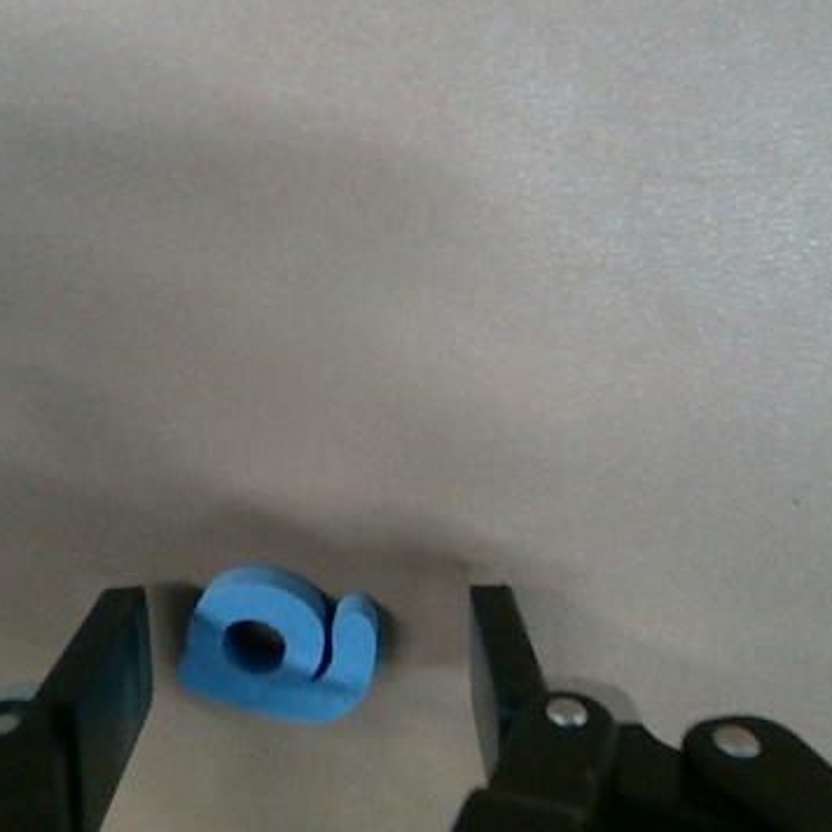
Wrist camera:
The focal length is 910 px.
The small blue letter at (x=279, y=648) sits 0.7 centimeters from the gripper's fingertips.
